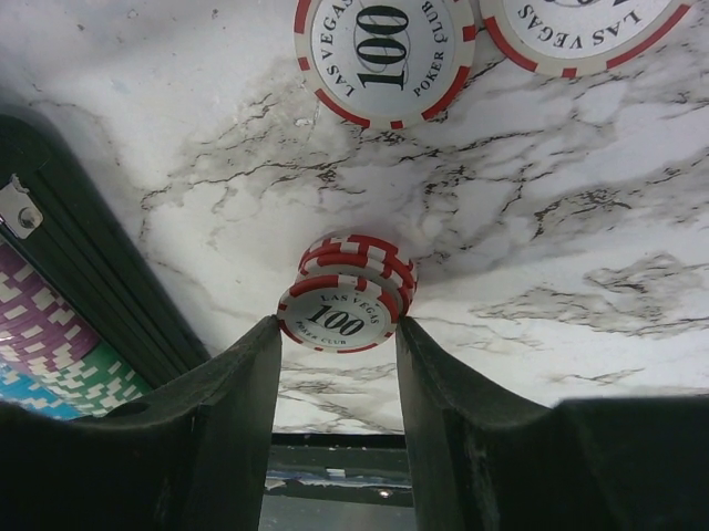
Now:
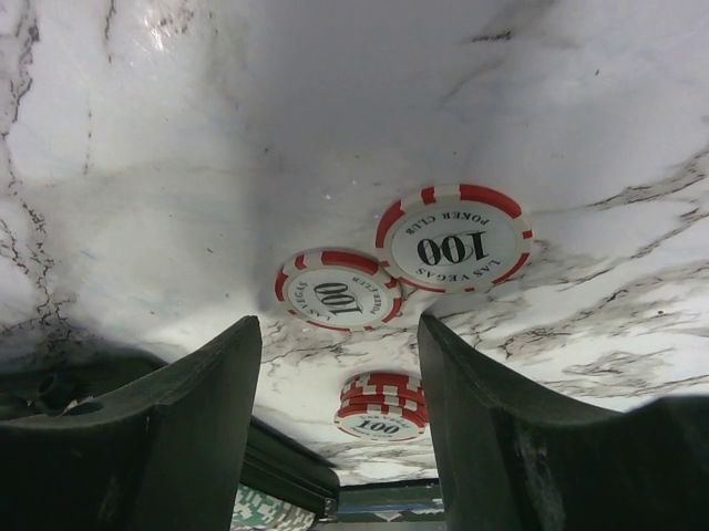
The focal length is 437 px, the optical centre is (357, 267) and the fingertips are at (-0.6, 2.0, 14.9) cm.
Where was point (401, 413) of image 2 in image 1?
[380, 293]
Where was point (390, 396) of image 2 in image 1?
[375, 259]
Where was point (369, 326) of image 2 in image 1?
[392, 132]
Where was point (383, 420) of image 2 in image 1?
[350, 307]
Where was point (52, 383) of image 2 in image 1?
out of view
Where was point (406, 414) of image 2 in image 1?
[384, 296]
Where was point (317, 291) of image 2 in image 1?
[360, 23]
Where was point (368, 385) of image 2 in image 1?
[348, 242]
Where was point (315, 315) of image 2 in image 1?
[333, 81]
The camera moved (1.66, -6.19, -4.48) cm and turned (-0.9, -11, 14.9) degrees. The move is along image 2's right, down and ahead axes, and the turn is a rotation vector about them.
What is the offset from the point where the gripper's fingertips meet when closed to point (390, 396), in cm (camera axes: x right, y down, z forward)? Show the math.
In image 1: (375, 259)
Lens distortion: small
Corrected for the turn = (375, 259) rotated by (0.9, 11, -14.9) degrees = (456, 236)
Shift in y = 236 − 396 = -160 px
Pixels from centre = 236 − 267 = -31 px
Depth = (focal length × move down − pixels from centre × move ahead) ÷ shift = (437 × (-6.19) − (-31) × (-4.48)) ÷ (-160) = (-2705.03 − 138.88) ÷ (-160) = -2843.91 ÷ (-160) = 17.8 cm
Right of the camera = (x − centre x) × depth ÷ focal length = (390 − 357) × 17.8 ÷ 437 = 1.3 cm
Down from the camera = (y − centre y) × depth ÷ focal length = (396 − 267) × 17.8 ÷ 437 = 5.3 cm
From the fingertips = (right, down, depth) − fingertips = (1.3, 5.3, 17.8) − (-0.6, 2.0, 14.9) = (1.9, 3.3, 2.9) cm
Would the fingertips close on that exact spot? no
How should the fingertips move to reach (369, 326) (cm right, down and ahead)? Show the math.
In image 1: (392, 132)
Lens distortion: small
Corrected for the turn = (392, 132) rotated by (0.9, 11, -14.9) degrees = (440, 105)
Shift in y = 105 − 326 = -221 px
Pixels from centre = 105 − 267 = -162 px
Depth = (focal length × move down − pixels from centre × move ahead) ÷ shift = (437 × (-6.19) − (-162) × (-4.48)) ÷ (-221) = (-2705.03 − 725.76) ÷ (-221) = -3430.79 ÷ (-221) = 15.5 cm
Right of the camera = (x − centre x) × depth ÷ focal length = (369 − 357) × 15.5 ÷ 437 = 0.4 cm
Down from the camera = (y − centre y) × depth ÷ focal length = (326 − 267) × 15.5 ÷ 437 = 2.1 cm
From the fingertips = (right, down, depth) − fingertips = (0.4, 2.1, 15.5) − (-0.6, 2.0, 14.9) = (1.0, 0.1, 0.6) cm
Would the fingertips close on that exact spot? yes
